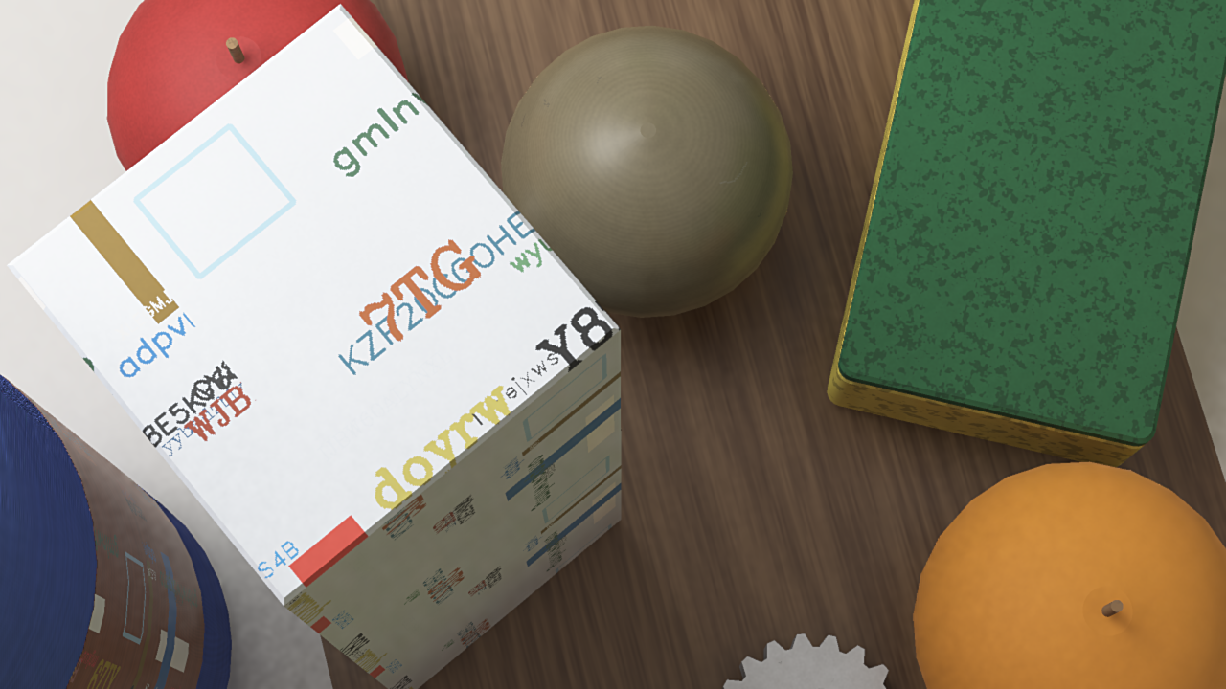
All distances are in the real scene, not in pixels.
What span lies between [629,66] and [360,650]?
152mm

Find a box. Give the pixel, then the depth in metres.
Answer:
[350,353], 0.386 metres

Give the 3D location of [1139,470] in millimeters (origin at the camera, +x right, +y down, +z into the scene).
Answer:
(125, 30, 597)

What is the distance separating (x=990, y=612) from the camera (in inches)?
20.86

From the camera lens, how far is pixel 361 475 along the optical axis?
1.253 feet

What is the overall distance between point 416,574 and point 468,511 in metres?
0.023

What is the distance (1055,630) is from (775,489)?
0.307 feet

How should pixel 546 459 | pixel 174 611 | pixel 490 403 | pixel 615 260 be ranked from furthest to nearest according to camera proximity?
pixel 615 260 → pixel 174 611 → pixel 546 459 → pixel 490 403

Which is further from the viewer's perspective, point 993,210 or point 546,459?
point 993,210

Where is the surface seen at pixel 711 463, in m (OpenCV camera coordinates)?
(0.023, 0.028, 0.598)

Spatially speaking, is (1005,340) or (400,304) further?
(1005,340)

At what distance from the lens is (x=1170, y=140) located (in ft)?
1.884

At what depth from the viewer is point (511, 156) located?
1.852 feet

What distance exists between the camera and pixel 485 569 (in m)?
0.501

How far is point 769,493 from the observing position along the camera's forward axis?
596mm

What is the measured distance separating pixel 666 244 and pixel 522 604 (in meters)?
0.098

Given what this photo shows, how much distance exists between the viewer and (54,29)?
24.44 inches

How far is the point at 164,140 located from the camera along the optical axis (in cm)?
55.6
